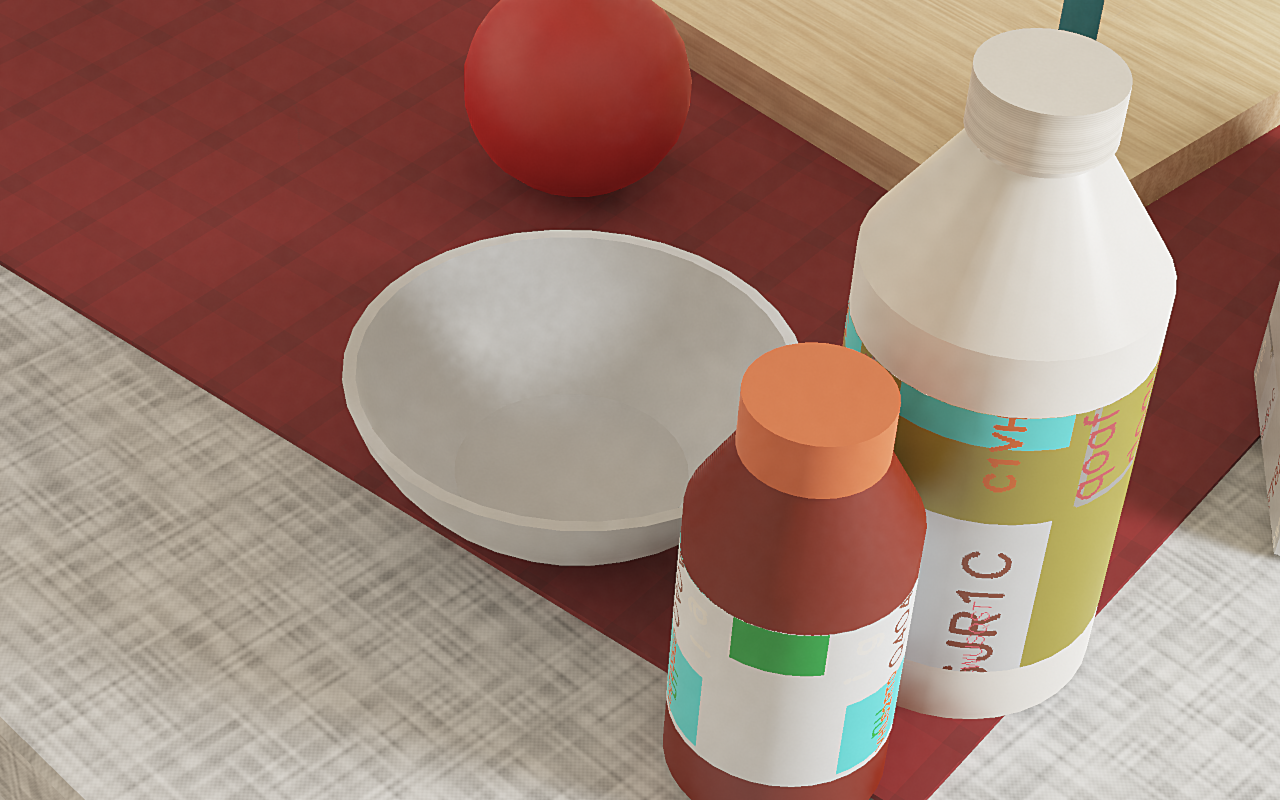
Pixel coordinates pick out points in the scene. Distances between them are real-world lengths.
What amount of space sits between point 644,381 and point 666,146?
0.08 m

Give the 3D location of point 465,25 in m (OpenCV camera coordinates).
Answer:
(-0.052, -0.113, 0.726)

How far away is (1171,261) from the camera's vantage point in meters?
0.48

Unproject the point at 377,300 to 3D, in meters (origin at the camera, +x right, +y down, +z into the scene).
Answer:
(-0.062, -0.023, 0.568)

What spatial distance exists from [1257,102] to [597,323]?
22.0 centimetres

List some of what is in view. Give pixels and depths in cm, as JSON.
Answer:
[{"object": "bowl", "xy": [556, 388], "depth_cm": 59.4}]

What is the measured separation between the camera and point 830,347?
462 mm

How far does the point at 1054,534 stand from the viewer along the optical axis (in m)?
0.49

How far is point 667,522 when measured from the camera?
1.697 ft

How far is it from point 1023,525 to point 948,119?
0.21 m

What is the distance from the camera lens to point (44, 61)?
0.70m

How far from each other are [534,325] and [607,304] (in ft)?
0.06

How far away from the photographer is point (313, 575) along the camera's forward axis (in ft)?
1.81

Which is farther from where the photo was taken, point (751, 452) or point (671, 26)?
point (671, 26)

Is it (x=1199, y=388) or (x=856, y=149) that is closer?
(x=1199, y=388)

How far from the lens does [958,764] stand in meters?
0.52

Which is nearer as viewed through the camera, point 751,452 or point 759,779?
point 751,452

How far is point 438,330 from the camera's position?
58.3 cm
